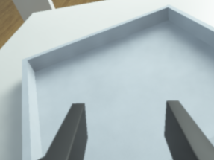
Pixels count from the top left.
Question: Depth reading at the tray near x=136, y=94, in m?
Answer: 0.18

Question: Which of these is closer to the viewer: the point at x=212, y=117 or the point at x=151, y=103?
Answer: point at x=212, y=117

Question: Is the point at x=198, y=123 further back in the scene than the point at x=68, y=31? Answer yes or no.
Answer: no

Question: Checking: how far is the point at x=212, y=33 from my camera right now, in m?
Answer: 0.20

